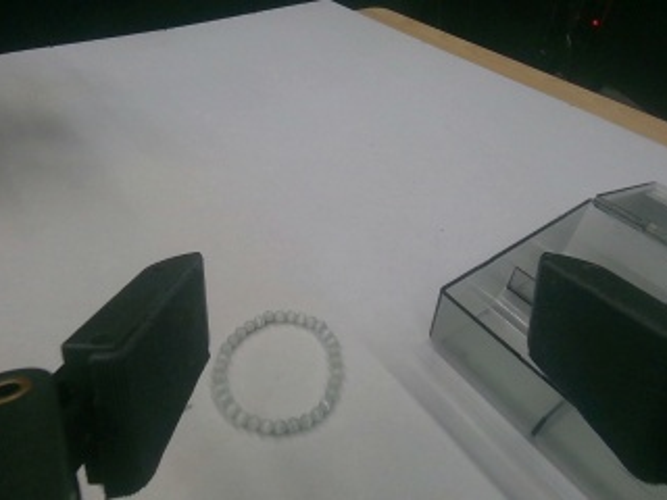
### Does the camera see the spot at pixel x=561, y=409 from a shorter distance than the spot at pixel x=482, y=59? Return a boolean.
true

### Give a pixel on the box, and its distance along the optical axis in centimeters. Don't guess: give 'unknown' if it isn't shown.
x=515, y=303, 24 cm

